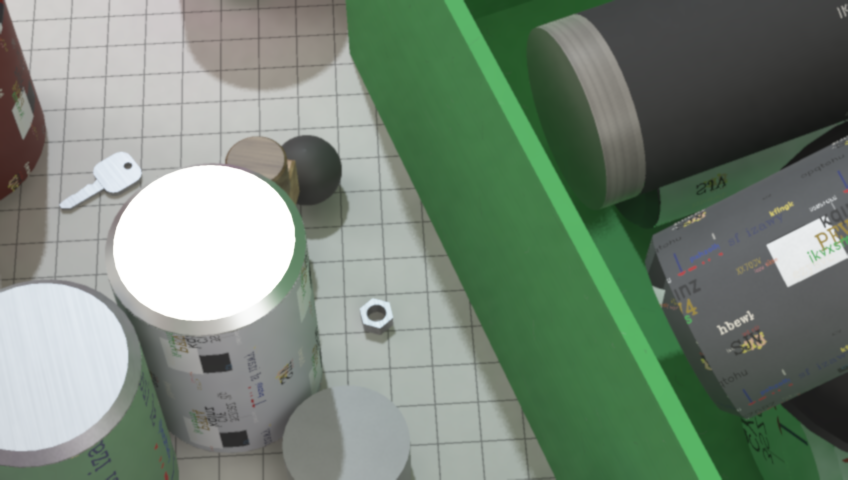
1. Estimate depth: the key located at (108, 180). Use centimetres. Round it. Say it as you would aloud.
Seventy-seven centimetres.
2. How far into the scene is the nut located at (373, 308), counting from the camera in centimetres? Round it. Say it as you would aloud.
Seventy-three centimetres.
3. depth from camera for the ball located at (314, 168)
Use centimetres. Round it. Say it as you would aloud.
Seventy-four centimetres.
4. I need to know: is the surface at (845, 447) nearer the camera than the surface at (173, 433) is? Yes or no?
Yes.
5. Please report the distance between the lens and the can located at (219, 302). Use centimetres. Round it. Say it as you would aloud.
Sixty-one centimetres.
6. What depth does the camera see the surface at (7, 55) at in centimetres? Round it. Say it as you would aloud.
Seventy-one centimetres.
